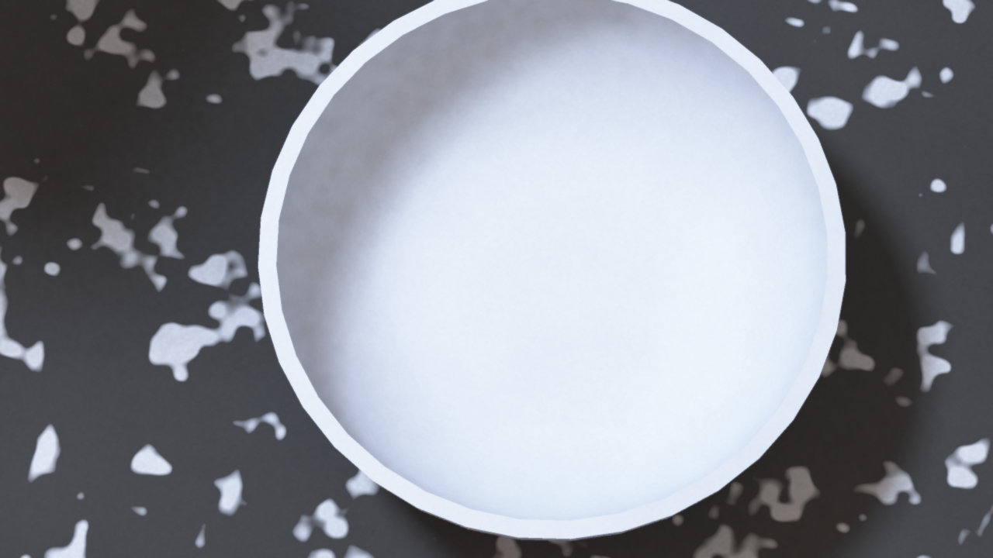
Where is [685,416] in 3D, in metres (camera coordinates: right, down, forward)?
(0.033, 0.024, 0.460)

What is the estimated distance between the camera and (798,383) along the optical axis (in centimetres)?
43.7

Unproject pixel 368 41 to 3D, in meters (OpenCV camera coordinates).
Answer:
(-0.022, -0.041, 0.455)

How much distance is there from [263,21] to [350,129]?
39mm

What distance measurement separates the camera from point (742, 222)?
468 mm

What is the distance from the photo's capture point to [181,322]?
0.474 metres

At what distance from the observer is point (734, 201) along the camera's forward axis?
46.9 cm

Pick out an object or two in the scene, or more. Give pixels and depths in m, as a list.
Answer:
- bowl [551,262]: 0.472 m

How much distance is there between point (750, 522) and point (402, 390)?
2.56 inches

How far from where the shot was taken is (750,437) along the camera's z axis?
442 millimetres

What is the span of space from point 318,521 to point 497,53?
0.289 feet

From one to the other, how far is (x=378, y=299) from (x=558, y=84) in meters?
0.050

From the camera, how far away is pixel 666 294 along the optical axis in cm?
47.0

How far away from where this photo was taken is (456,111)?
47.4cm

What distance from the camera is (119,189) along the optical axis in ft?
1.580
